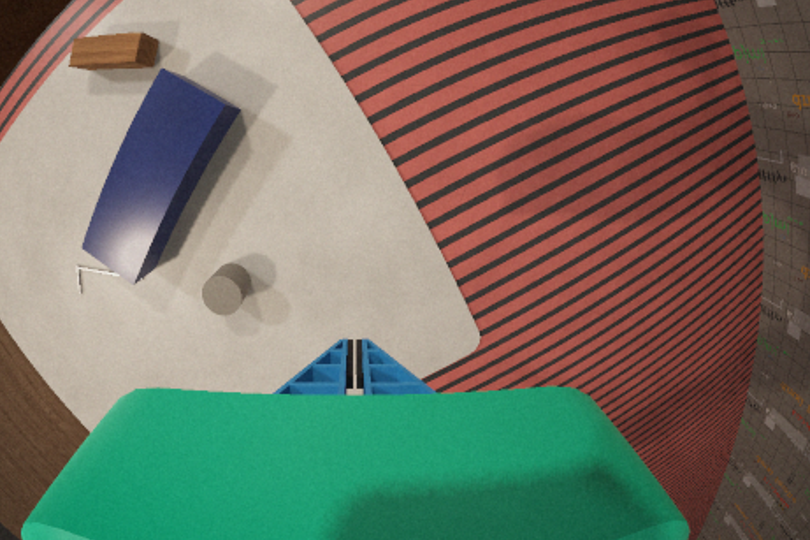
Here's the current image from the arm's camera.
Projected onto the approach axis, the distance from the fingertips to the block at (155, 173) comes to 0.09 meters.
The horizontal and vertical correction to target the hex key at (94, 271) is 0.23 meters left and 0.00 meters up.
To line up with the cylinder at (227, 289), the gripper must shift left.
